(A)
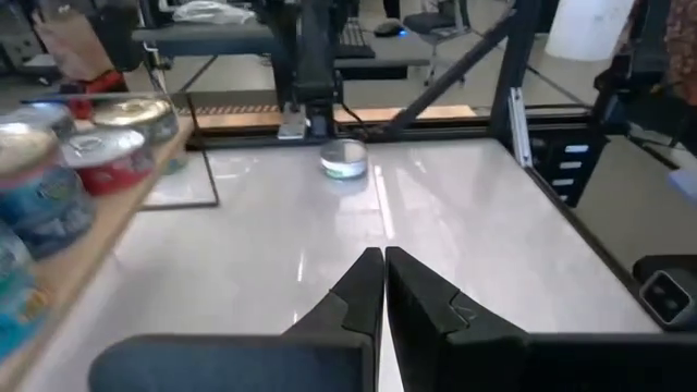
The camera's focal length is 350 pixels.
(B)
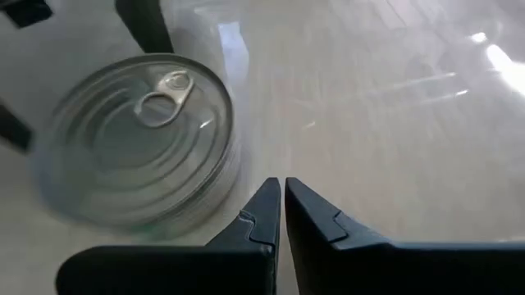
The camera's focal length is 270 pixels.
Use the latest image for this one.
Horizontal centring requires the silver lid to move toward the right.
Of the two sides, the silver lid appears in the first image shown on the left.
